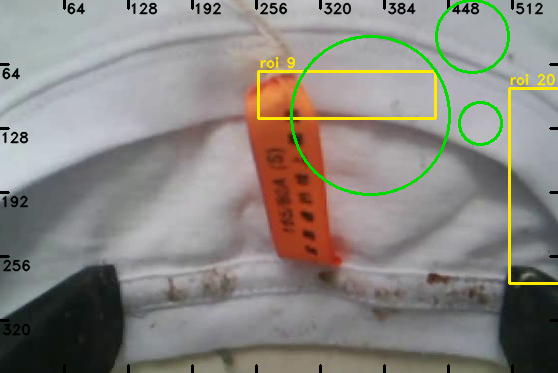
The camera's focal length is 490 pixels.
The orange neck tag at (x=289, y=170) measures 1.4 cm across.
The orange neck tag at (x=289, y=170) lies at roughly 9.6 cm from the camera.
